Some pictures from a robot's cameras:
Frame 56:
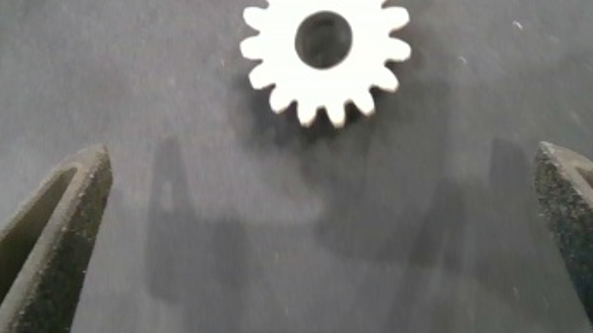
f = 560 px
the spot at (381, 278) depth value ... 17.2cm
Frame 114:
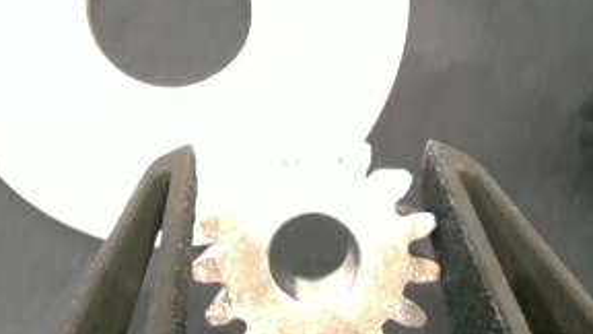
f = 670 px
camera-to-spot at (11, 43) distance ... 19.5cm
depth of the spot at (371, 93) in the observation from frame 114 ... 20.0cm
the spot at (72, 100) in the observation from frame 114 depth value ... 19.6cm
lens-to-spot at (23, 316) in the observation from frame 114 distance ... 20.2cm
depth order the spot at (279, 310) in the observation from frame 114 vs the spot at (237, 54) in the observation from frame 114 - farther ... the spot at (237, 54) in the observation from frame 114
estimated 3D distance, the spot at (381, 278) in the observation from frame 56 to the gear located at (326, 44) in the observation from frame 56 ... 7.3cm
